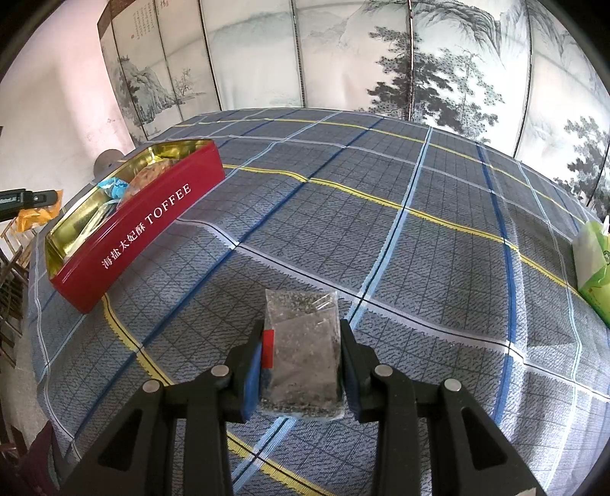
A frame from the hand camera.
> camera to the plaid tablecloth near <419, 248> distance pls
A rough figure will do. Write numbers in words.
sixteen centimetres
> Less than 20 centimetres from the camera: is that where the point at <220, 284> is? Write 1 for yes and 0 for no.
1
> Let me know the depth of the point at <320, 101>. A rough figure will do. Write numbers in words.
eighty-seven centimetres
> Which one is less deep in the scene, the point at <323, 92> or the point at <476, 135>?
the point at <476, 135>
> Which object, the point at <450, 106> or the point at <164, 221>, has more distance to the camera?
the point at <450, 106>
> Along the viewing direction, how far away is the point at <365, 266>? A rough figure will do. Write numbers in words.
sixteen centimetres
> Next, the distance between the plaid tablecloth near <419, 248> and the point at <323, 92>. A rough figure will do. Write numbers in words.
one hundred centimetres
